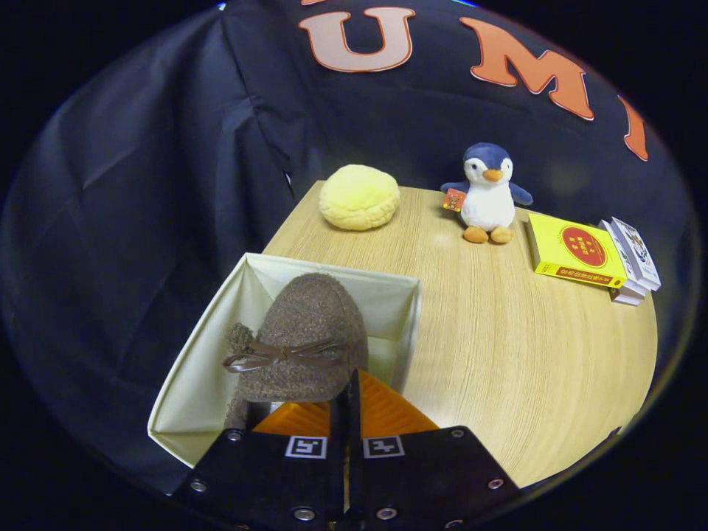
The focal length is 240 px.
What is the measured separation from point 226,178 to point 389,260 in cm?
59.9

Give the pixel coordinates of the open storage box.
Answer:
[200, 376]

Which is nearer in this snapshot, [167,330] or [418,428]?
[418,428]

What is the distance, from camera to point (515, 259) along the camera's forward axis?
0.41 m

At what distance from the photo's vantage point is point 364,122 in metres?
0.60

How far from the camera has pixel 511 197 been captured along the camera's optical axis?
0.39 m

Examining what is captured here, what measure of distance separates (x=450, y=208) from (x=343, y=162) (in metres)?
0.46

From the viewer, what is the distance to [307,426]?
0.08m

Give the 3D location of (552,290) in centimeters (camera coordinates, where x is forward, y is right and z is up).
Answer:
(35.3, 39.0, -5.1)

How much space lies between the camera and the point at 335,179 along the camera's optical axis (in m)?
0.45

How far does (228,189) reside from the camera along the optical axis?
673 mm

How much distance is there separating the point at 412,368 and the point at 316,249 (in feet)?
1.03

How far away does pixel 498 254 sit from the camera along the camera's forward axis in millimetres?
428

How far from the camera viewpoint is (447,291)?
38.9 centimetres

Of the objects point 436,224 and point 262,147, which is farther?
point 262,147

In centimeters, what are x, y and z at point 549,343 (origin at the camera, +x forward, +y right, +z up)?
(29.1, 33.5, -14.6)

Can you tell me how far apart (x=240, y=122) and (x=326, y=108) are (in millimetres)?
273

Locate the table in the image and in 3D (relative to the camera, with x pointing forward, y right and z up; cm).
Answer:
(516, 354), at (29.4, 25.9, -15.7)

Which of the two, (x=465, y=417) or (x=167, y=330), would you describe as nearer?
(x=465, y=417)

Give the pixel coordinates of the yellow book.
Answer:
(574, 253)
